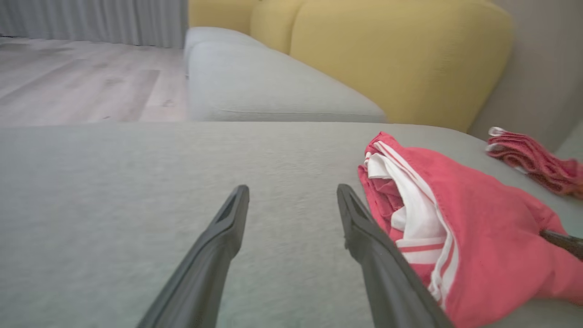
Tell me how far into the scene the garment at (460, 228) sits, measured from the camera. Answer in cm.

Roughly 16 cm from the viewpoint.

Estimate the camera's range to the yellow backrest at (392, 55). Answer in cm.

Approximately 71 cm.

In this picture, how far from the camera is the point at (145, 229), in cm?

The point at (145, 229) sits about 15 cm away.

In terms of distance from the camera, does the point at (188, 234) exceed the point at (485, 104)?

No

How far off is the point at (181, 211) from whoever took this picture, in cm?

Estimated at 17 cm.

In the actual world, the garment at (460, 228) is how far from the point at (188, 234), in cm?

Close to 19 cm.

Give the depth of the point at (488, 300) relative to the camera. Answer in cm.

13 cm, roughly.

